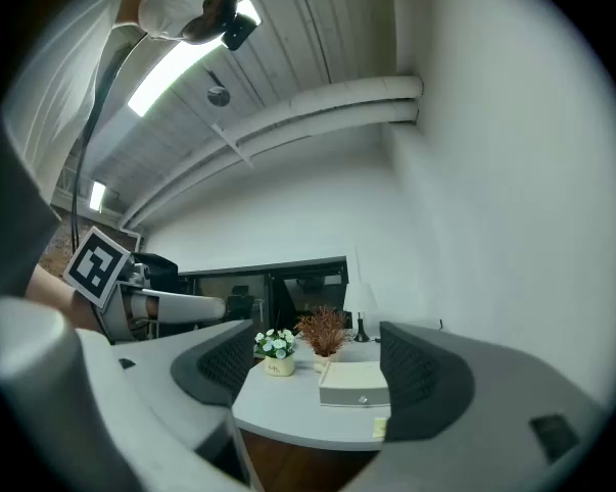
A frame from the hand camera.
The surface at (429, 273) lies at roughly 0.9 m from the camera.
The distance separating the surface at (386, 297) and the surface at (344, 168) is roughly 1.3 m.
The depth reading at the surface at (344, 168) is 1.5 m.
